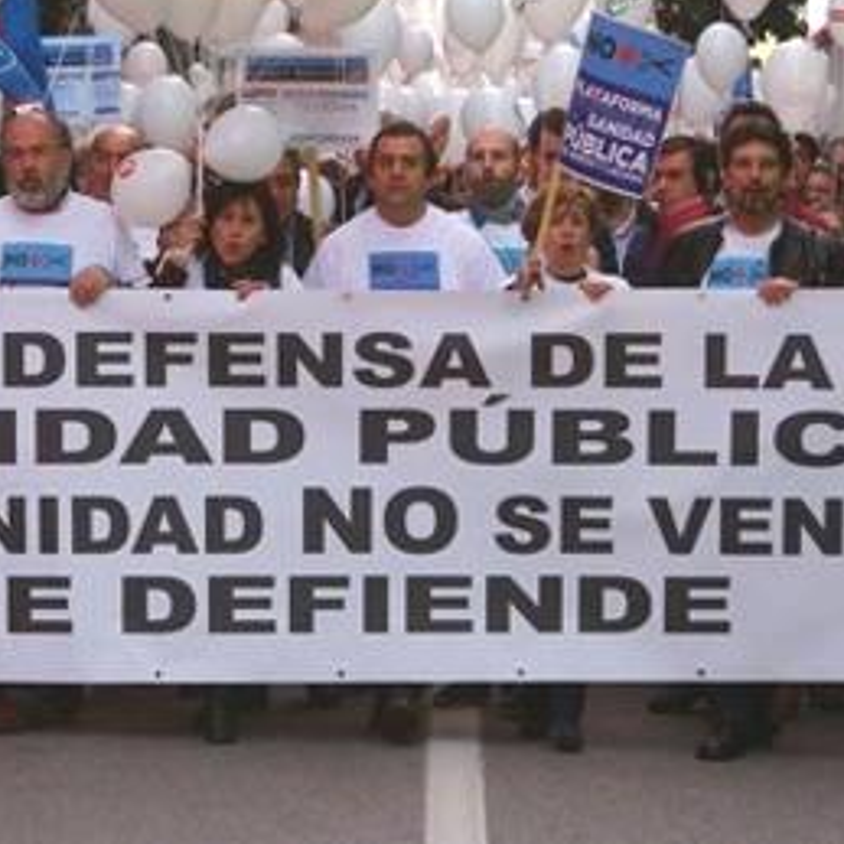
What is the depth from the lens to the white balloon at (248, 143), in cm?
1021.9
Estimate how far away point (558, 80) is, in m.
17.641
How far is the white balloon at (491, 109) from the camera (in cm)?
1734.4
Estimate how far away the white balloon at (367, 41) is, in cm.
1429.7
